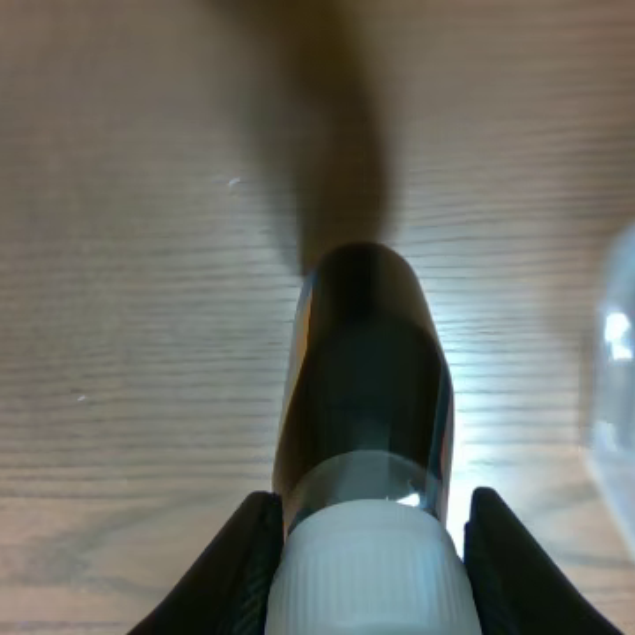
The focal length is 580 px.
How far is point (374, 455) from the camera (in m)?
0.092
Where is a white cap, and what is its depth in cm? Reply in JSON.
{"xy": [371, 579], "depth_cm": 7.1}
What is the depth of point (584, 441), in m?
0.230
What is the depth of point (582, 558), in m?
0.263
